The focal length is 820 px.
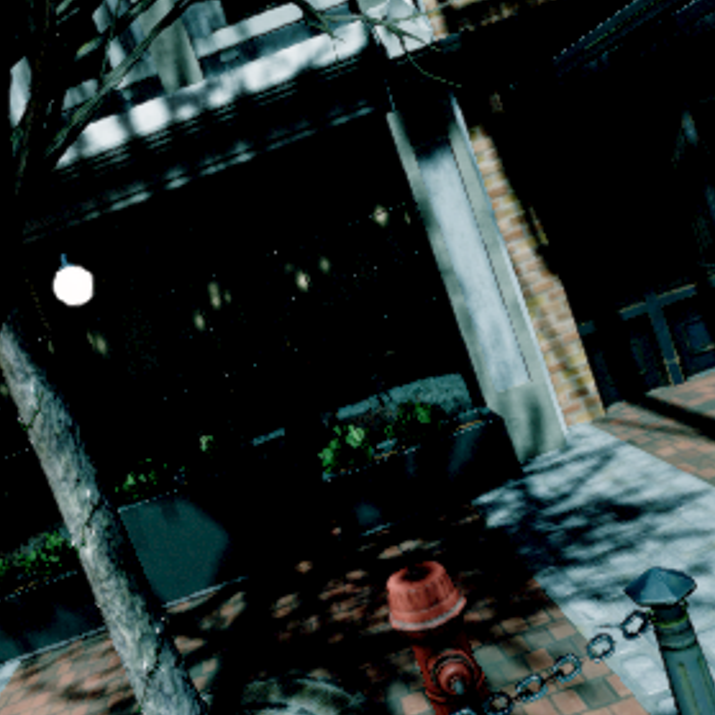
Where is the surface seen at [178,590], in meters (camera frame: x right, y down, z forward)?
(-1.43, 1.82, 6.27)

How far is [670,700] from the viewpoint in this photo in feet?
11.6

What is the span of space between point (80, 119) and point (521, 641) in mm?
3293

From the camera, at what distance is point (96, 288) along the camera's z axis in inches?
262

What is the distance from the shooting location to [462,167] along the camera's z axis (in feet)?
21.6

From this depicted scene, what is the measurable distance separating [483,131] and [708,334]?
270cm

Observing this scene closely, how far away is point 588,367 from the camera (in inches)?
289

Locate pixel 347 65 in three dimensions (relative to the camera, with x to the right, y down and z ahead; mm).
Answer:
(-116, -2245, 6318)

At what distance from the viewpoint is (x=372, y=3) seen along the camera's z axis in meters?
6.34

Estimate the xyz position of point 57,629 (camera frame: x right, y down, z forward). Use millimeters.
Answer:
(-2374, 2127, 6200)

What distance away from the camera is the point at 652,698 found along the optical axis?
11.7ft

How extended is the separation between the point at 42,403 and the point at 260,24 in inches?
167

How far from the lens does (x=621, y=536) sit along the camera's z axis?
16.6ft

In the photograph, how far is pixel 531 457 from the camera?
6907 millimetres

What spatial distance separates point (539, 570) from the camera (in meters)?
4.98

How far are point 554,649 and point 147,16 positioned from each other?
532cm

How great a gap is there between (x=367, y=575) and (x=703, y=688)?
319cm
